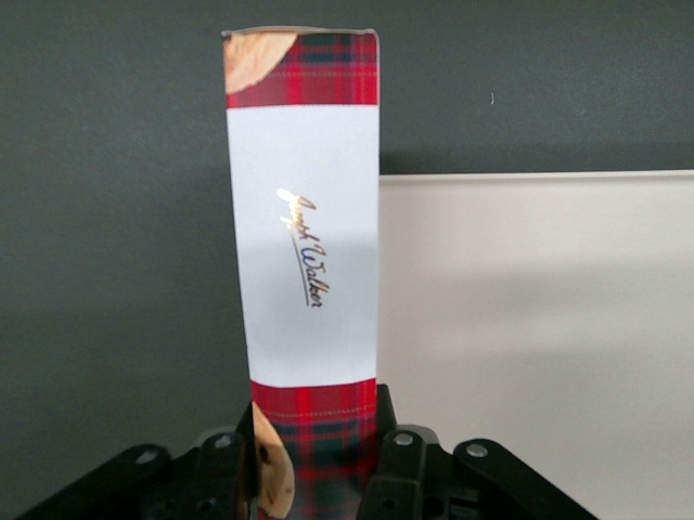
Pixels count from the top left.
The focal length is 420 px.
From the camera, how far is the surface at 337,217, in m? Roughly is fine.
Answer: Approximately 0.11 m.
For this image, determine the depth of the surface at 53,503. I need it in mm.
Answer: Roughly 92 mm.
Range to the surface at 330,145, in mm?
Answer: It's roughly 107 mm from the lens.
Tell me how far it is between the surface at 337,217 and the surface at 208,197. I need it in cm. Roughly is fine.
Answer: Close to 18 cm.
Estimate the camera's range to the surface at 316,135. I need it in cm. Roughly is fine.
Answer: It's 11 cm away.
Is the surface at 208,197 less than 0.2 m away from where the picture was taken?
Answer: nope
